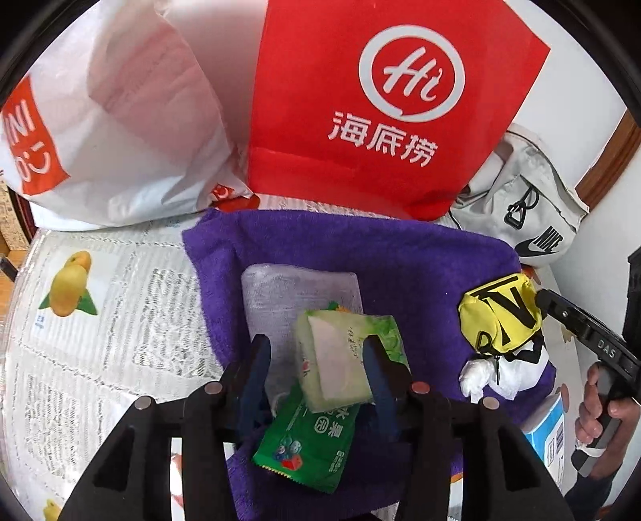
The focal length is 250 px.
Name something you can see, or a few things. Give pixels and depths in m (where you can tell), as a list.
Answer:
- red paper bag (385, 100): 0.146 m
- purple towel (393, 261): 0.220 m
- blue-white box (549, 433)
- white tissue pack (501, 375): 0.171 m
- green snack packet (309, 445): 0.116 m
- grey cloth (289, 289): 0.169 m

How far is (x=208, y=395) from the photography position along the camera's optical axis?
0.072 m

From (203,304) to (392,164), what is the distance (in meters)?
0.191

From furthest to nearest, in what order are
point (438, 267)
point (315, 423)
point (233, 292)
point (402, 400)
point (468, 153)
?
point (438, 267), point (468, 153), point (233, 292), point (315, 423), point (402, 400)

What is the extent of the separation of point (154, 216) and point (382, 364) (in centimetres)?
19.7

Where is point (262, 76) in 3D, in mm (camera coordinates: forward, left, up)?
(132, 39, 148)

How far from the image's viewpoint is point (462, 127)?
15.5 centimetres

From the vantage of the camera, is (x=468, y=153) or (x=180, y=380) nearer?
(x=180, y=380)

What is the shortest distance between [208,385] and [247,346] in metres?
0.062

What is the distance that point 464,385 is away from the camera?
0.168 metres

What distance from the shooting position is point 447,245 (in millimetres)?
234

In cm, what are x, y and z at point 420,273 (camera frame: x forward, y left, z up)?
(22.6, -10.2, 0.5)

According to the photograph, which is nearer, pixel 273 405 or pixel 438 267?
pixel 273 405

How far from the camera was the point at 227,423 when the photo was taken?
0.212 feet

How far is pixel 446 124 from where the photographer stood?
0.156 meters

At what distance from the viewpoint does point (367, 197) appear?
0.234 metres

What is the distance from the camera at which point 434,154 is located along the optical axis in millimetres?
184

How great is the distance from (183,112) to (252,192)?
118mm
